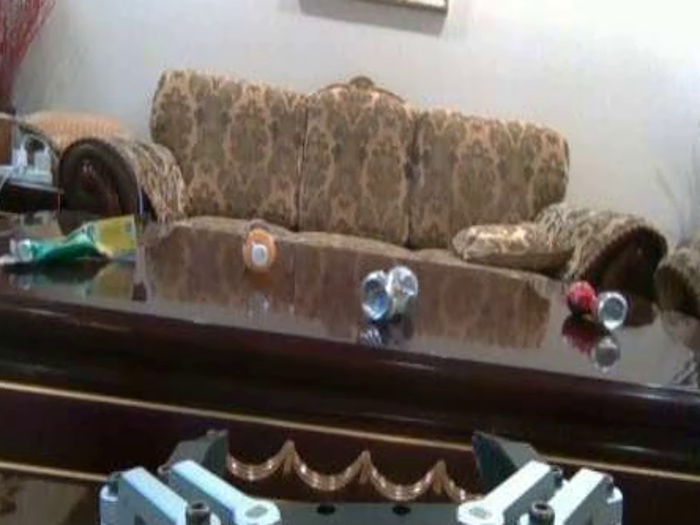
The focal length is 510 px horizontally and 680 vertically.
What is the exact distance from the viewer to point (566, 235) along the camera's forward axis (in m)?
2.076

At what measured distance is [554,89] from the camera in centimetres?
278.8

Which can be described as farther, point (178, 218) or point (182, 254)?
point (178, 218)

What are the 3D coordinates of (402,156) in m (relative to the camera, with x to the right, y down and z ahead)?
(0.251, -0.381, 2.485)

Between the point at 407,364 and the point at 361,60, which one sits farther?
the point at 361,60

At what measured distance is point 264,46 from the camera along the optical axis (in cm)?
269.4

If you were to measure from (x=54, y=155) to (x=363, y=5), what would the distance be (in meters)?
1.596

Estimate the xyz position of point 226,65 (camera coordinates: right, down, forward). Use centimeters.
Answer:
(-65.7, -78.3, 269.0)

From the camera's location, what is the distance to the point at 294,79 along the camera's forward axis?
2719 millimetres

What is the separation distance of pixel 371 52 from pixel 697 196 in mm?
1874

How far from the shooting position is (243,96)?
2.438m

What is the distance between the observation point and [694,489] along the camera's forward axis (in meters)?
0.748

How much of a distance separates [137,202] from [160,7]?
1.195 m

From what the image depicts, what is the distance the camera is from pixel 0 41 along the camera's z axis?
7.976ft

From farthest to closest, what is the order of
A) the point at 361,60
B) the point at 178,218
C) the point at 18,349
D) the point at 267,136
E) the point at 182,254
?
the point at 361,60, the point at 267,136, the point at 178,218, the point at 182,254, the point at 18,349

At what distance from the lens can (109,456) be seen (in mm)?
712

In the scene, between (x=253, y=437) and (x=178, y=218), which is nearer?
(x=253, y=437)

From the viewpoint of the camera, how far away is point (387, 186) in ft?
8.073

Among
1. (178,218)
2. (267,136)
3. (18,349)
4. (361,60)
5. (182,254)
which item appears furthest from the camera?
(361,60)

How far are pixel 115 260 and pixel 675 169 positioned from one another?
295.7cm

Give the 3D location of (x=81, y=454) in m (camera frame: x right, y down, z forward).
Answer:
(-0.388, 0.208, 0.711)

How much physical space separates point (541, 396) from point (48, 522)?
1102 millimetres

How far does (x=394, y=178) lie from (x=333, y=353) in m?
1.848
